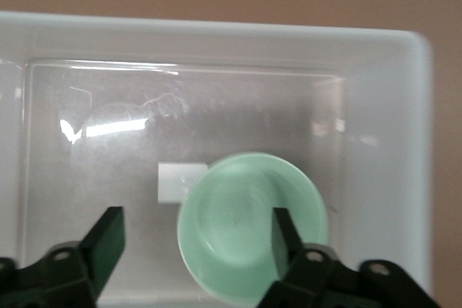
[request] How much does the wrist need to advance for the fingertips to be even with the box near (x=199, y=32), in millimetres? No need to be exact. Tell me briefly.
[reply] Close to 65 millimetres.
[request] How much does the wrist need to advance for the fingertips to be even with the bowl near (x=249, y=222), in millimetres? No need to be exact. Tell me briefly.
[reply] Close to 138 millimetres.
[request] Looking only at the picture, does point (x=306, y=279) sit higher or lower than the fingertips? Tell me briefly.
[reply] Point (x=306, y=279) is lower in the picture.
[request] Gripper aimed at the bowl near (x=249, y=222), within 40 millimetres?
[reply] no
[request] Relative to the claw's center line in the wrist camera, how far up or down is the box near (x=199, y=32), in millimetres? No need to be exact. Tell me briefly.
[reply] It's 110 millimetres up.
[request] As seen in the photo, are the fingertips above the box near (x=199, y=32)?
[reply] No.
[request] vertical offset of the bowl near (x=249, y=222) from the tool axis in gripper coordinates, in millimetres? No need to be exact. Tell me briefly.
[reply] The gripper should go 56 millimetres down.
